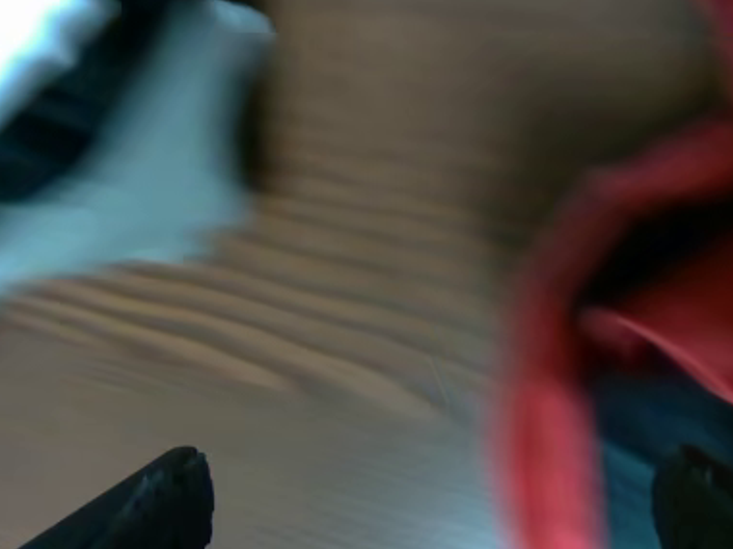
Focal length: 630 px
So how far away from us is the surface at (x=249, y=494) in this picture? around 0.234 m
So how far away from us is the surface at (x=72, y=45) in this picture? around 0.170 m
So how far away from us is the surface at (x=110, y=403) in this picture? around 0.261 m
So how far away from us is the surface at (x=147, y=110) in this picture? around 0.201 m
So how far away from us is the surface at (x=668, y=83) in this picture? around 0.192 m
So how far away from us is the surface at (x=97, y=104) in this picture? around 0.187 m
